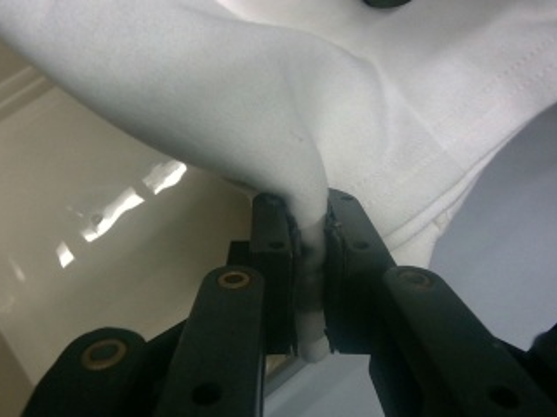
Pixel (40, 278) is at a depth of 23.6 centimeters.
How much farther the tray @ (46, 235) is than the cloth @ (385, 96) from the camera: 14.0 centimeters.
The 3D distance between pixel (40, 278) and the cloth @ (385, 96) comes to 23.8 centimeters.
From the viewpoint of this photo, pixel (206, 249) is 24.6 centimeters away.
